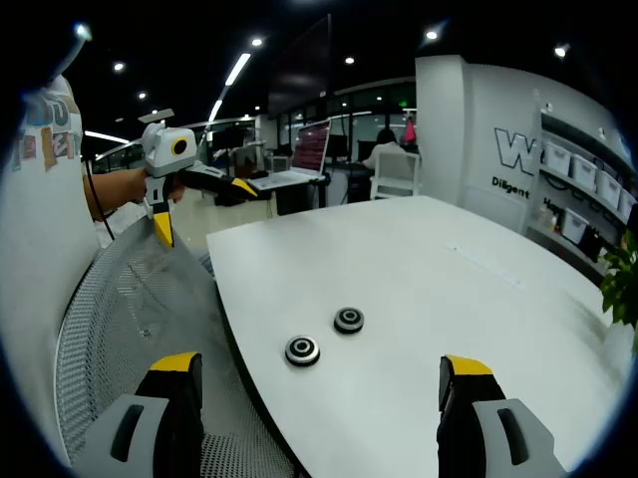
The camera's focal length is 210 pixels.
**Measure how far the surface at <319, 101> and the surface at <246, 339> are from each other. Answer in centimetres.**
68.3 cm

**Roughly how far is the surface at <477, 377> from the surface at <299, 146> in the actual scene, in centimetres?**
103.4 cm

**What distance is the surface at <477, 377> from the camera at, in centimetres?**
6.2 cm

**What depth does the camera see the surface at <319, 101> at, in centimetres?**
55.2 cm

